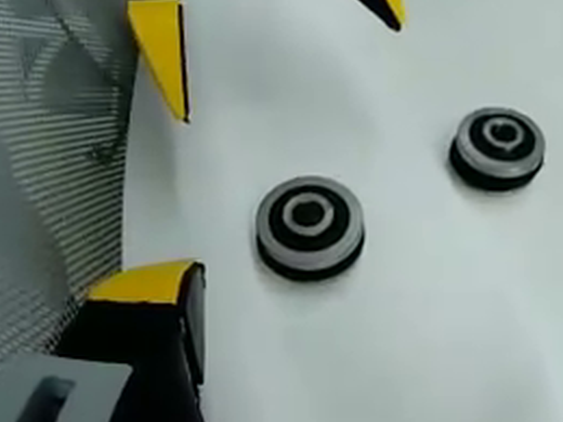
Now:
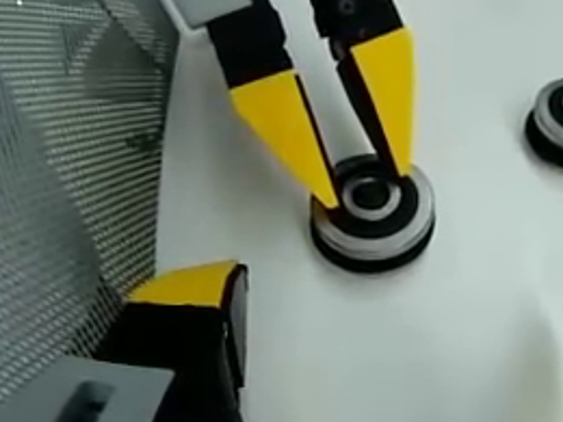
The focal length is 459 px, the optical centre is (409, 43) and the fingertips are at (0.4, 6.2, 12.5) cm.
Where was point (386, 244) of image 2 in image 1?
[321, 256]
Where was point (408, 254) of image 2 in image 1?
[340, 265]
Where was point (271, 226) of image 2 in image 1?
[221, 236]
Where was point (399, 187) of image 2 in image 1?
[333, 206]
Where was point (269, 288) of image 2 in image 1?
[220, 293]
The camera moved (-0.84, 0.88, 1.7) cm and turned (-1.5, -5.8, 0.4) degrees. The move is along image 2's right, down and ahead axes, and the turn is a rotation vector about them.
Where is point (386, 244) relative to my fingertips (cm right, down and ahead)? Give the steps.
In image 1: (321, 256)
Lens distortion: too large to triangulate
Depth by eye: about 13.2 cm
Right of the camera: about -0.7 cm
Down from the camera: about 6.2 cm
From the fingertips = (right, down, depth) - fingertips = (-0.7, 6.2, 13.2) - (0.4, 6.2, 12.5) = (-1.1, 0.0, 0.7) cm
Would the fingertips close on that exact spot? maybe
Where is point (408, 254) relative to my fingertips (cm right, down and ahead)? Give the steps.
In image 1: (340, 265)
Lens distortion: too large to triangulate
Depth by eye: about 13.6 cm
Right of the camera: about 0.0 cm
Down from the camera: about 6.8 cm
From the fingertips = (right, down, depth) - fingertips = (0.0, 6.8, 13.6) - (0.4, 6.2, 12.5) = (-0.4, 0.6, 1.1) cm
Would the fingertips close on that exact spot? maybe
